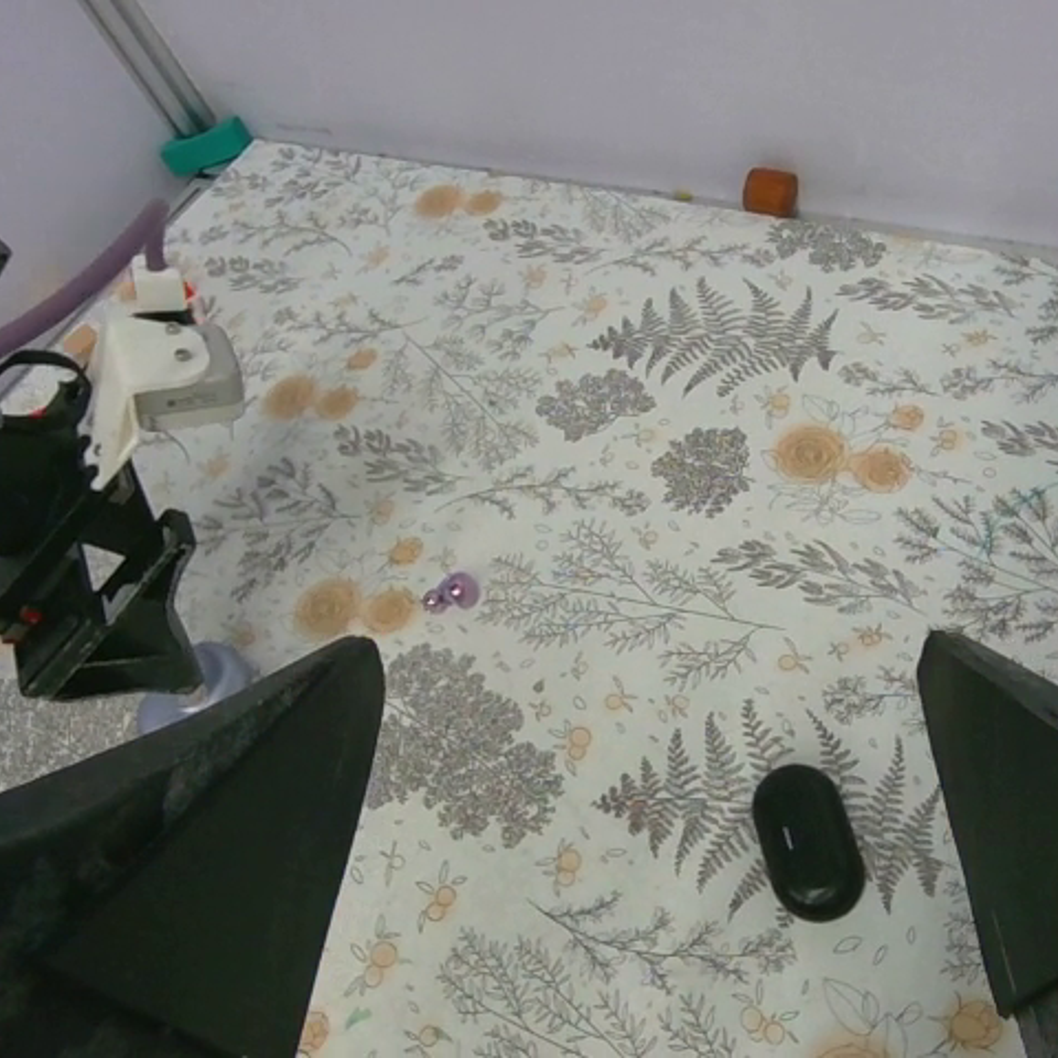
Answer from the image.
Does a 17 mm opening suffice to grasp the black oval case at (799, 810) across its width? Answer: No
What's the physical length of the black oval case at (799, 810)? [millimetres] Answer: 65
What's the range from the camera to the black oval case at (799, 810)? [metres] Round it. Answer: 0.41
